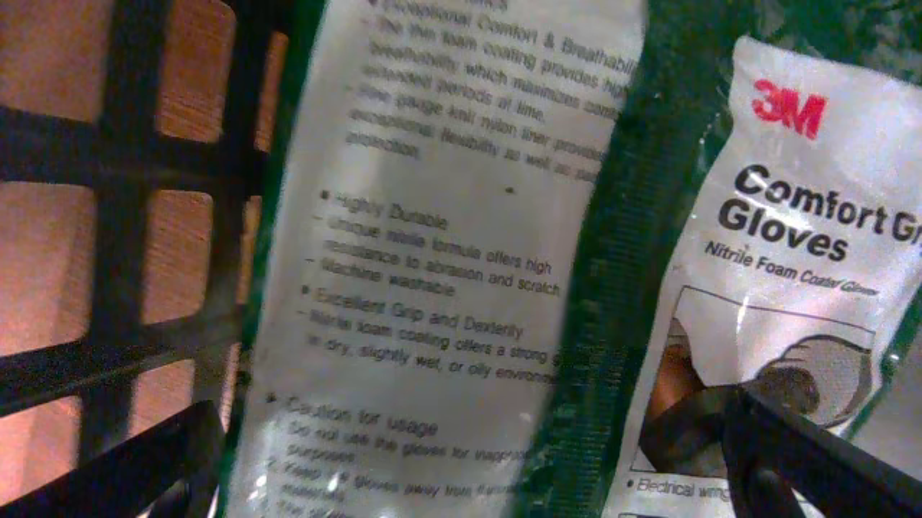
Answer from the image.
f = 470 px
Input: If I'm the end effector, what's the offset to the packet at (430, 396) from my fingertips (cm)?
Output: left by 0.5 cm, then up by 1.3 cm, then back by 0.5 cm
